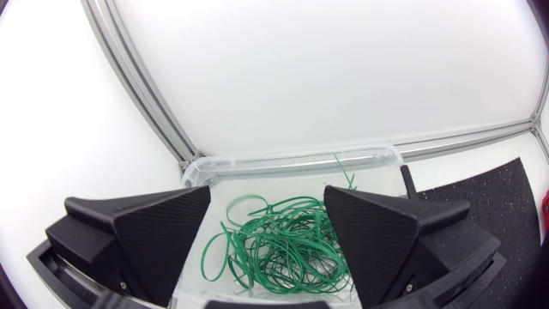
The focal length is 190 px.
Depth reading at the spot at pixel [351, 53] (cm)? No need to be exact. Just the number.
Answer: 26
What depth would a depth sensor at the camera report for the spot at pixel [156, 31] (cm)? No need to be exact. Just the number.
Answer: 25
How far is the spot at pixel [226, 68] beyond the spot at pixel [233, 160] as seen from the camera (cm)? No need to be exact. Just the number.
Answer: 4
what is distance between the spot at pixel [156, 31] and the spot at pixel [258, 91]
Use cm. No need to be exact. Just the number.
Answer: 21
Estimate the real-world distance between the spot at pixel [101, 149] and the spot at pixel [351, 53]. Use cm. No need to be exact. Just the number.
Answer: 42
Depth reading at the spot at pixel [106, 83] (cm)? No need to be exact. Just the number.
Answer: 24
